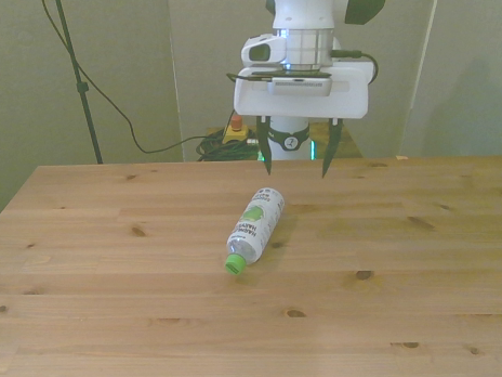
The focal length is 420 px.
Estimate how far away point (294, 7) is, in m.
0.547
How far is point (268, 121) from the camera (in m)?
0.642
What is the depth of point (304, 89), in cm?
60.5
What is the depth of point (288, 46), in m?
0.565
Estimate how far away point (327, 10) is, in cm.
55.5
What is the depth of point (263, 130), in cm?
64.9
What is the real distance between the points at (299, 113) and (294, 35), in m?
0.112
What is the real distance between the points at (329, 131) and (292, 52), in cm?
13.1
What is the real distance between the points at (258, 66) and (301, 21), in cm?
8.4
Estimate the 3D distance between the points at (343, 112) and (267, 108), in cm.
10.9
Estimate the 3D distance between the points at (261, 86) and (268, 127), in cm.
6.3
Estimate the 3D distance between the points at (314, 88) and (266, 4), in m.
0.142
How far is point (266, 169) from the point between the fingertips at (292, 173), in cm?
4.3
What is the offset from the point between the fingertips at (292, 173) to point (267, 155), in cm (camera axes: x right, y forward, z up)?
-4.1, -1.4, 2.8
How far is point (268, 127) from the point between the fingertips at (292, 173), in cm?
8.7
